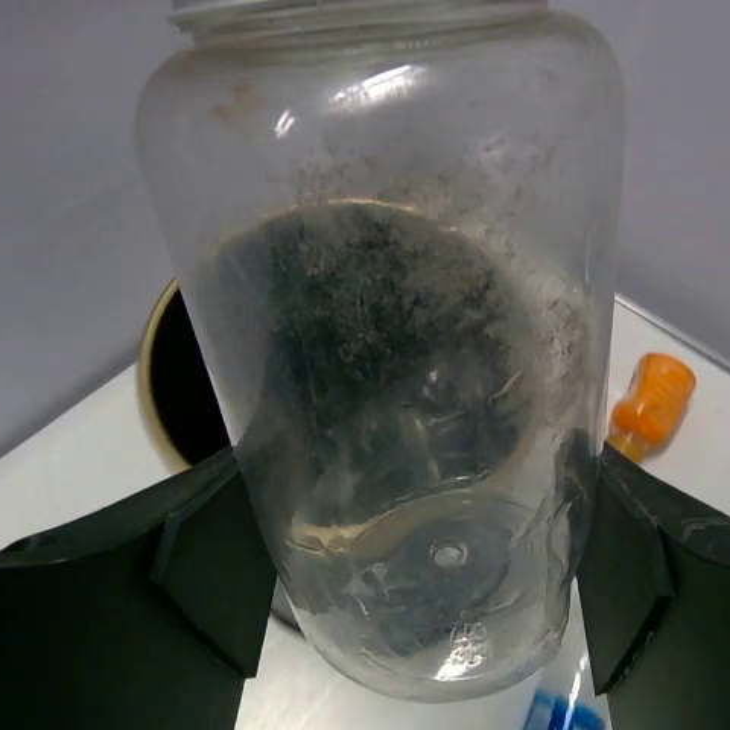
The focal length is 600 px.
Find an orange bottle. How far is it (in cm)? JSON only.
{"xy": [647, 417], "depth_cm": 56.8}
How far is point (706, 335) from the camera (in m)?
0.734
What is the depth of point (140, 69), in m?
0.462
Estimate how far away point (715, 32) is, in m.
0.521
